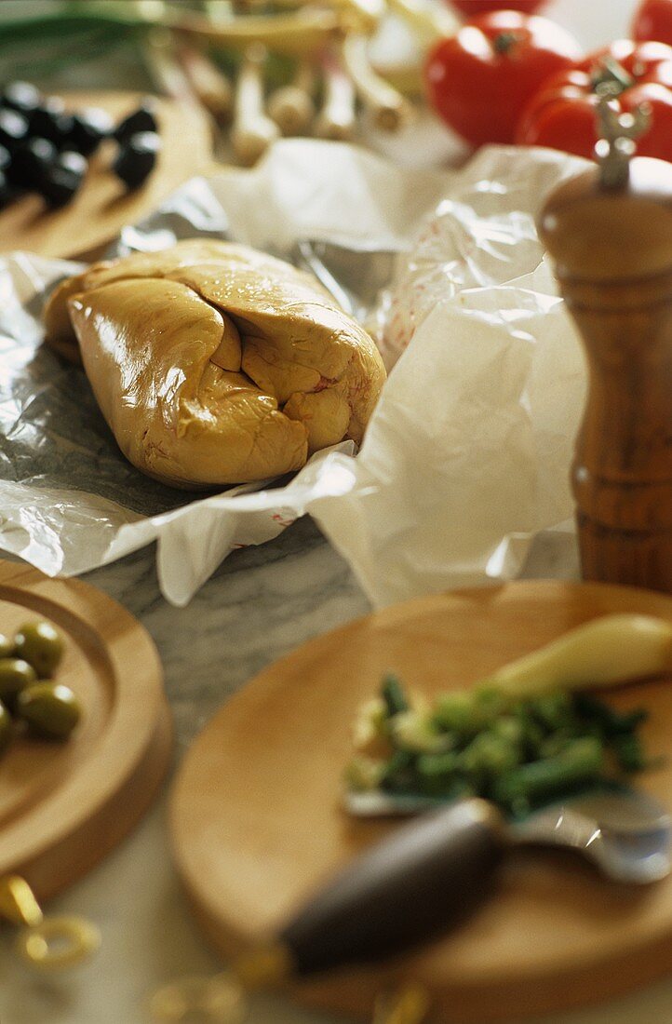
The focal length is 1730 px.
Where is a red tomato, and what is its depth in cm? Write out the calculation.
Pixel: (495, 72)
Edge pixels: (439, 113), (558, 27)
Size in pixels = sqrt((558 - 439)^2 + (113 - 27)^2) = 147 px
Physical size: about 8.9 cm
Distance = focal length * physical size / size in pixels = 1730 * 8.9 / 147 = 104.7 cm
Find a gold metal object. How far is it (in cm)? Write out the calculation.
Pixel: (59, 942)
Edge pixels: (17, 950), (100, 935)
Size in pixels = sqrt((100 - 17)^2 + (950 - 935)^2) = 84 px
Physical size: about 2.5 cm
Distance = focal length * physical size / size in pixels = 1730 * 2.5 / 84 = 51.5 cm
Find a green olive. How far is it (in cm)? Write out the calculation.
Pixel: (49, 709)
Edge pixels: (20, 693), (75, 724)
Size in pixels = sqrt((75 - 20)^2 + (724 - 693)^2) = 63 px
Physical size: about 2.1 cm
Distance = focal length * physical size / size in pixels = 1730 * 2.1 / 63 = 57.7 cm
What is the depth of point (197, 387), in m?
0.709
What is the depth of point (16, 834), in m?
0.542
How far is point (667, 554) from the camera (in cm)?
61.2
